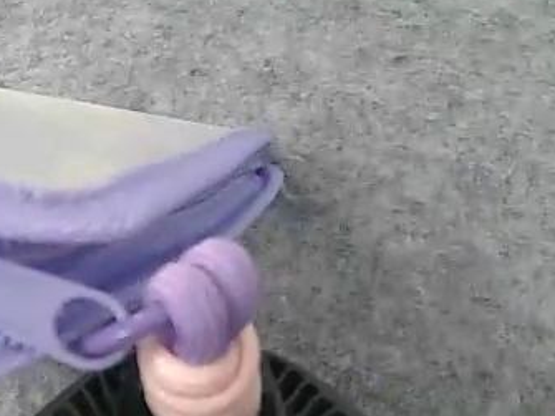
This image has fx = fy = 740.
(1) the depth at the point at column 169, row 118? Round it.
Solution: approximately 0.26 meters
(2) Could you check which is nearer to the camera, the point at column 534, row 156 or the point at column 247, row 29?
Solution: the point at column 534, row 156
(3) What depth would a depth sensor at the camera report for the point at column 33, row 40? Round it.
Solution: approximately 0.32 meters
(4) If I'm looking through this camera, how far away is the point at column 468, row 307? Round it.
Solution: approximately 0.23 meters
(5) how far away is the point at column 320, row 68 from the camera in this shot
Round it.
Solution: approximately 0.29 meters
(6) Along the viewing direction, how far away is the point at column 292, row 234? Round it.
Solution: approximately 0.25 meters
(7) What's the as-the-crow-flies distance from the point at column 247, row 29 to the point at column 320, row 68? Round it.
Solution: approximately 0.04 meters
